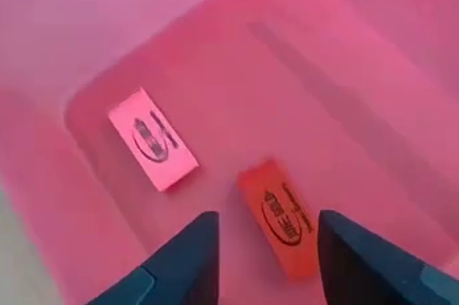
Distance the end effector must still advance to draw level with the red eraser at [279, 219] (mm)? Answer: 60 mm
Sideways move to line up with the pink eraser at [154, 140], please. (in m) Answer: 0.05 m left
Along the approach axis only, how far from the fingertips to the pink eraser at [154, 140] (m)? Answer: 0.09 m
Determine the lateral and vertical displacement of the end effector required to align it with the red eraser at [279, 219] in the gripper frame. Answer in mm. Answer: 8 mm right, 31 mm down
